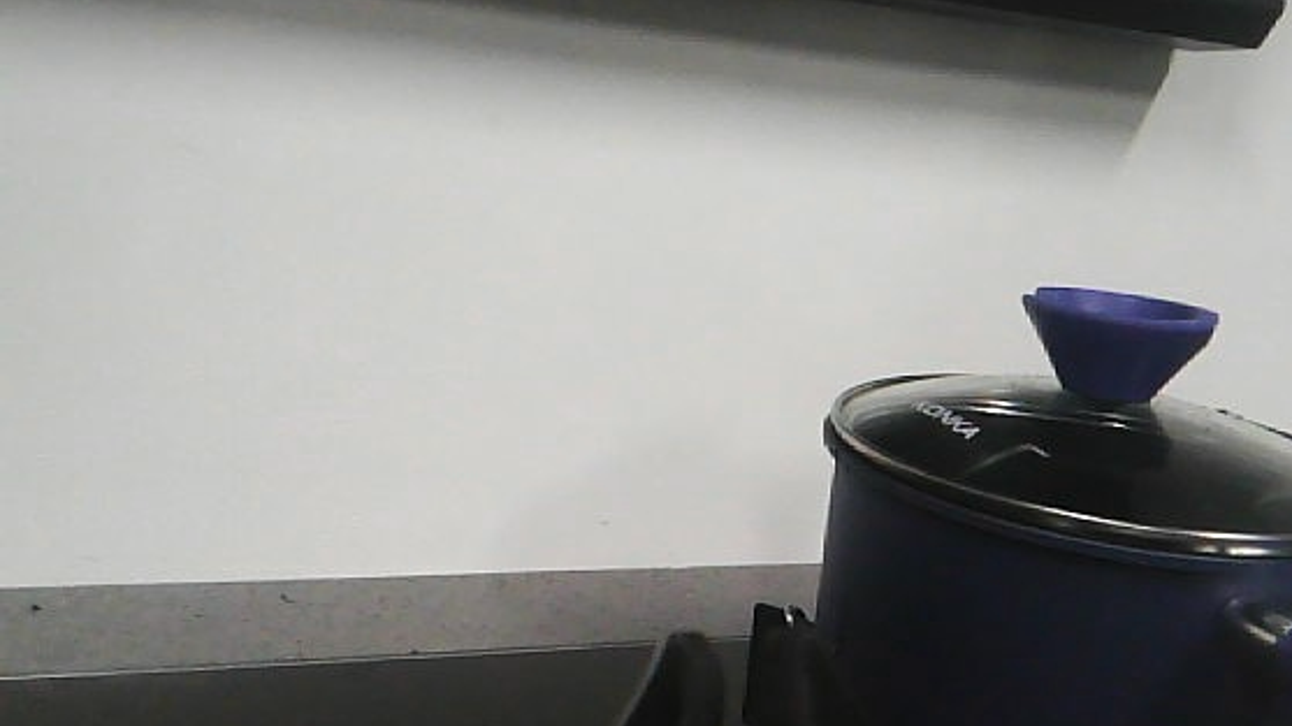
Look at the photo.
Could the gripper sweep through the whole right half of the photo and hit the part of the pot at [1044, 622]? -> yes
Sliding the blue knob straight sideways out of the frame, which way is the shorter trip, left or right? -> right
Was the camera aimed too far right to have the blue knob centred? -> no
